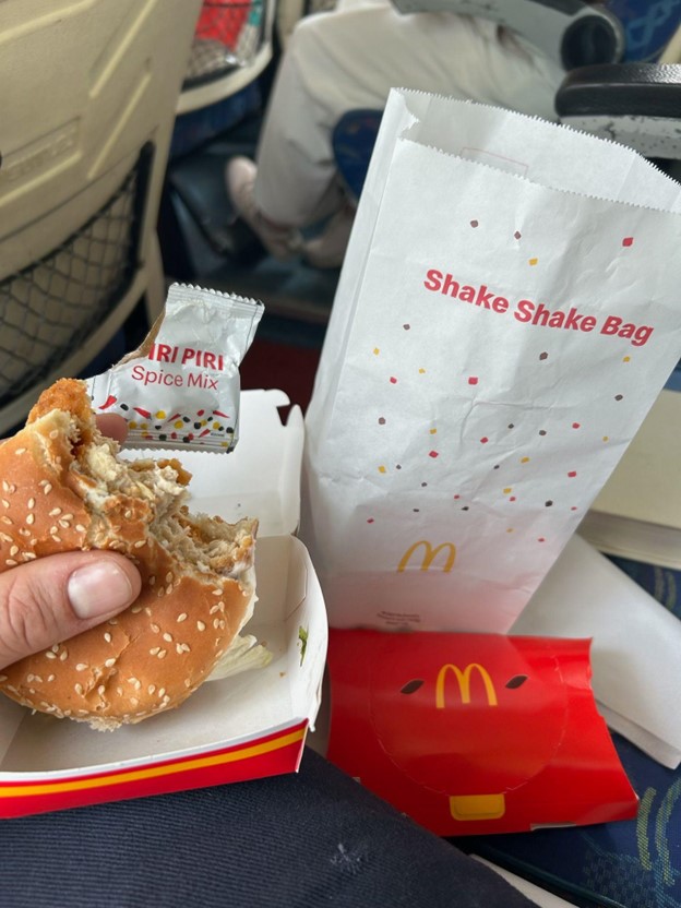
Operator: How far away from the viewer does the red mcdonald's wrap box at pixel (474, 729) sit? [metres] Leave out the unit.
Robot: 0.444
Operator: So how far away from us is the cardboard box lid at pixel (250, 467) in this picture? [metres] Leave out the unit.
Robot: 0.467
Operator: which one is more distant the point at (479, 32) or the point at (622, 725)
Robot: point at (479, 32)
